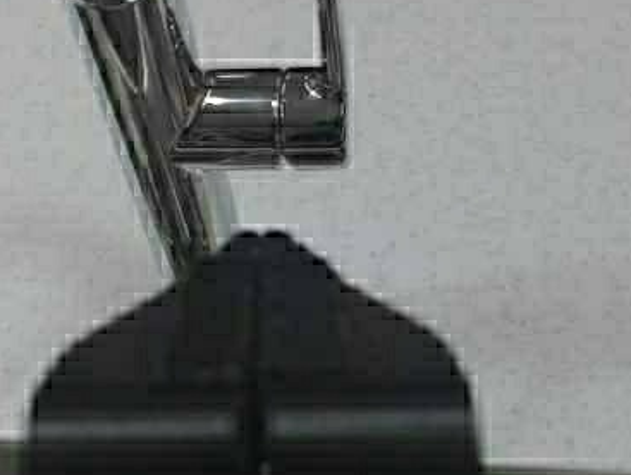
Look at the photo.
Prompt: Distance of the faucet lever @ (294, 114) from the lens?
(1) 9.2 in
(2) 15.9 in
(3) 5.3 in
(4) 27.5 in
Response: 2

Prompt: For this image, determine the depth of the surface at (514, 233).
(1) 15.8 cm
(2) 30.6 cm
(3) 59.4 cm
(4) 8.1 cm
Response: 3

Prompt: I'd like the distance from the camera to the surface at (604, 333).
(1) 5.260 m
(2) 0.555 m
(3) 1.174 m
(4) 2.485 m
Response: 2

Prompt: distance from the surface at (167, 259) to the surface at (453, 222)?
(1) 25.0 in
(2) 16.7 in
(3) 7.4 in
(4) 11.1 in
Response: 3

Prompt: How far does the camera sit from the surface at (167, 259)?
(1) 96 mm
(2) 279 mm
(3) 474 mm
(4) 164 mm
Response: 3

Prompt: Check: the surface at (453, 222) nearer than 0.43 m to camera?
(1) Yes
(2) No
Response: 2

